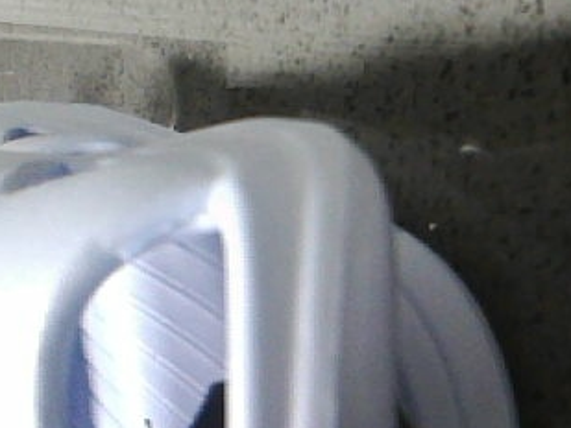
Depth-wise, the surface at [137, 93] exceeds the surface at [198, 309] by 0.220 metres.
The surface at [309, 142] lies at roughly 0.097 metres from the camera.
The depth of the surface at [189, 270] is 0.146 metres.
Along the camera's viewing axis, the surface at [267, 414] is 0.079 metres out.
The distance separating the surface at [309, 142] and the surface at [198, 309] is roughly 0.055 metres.
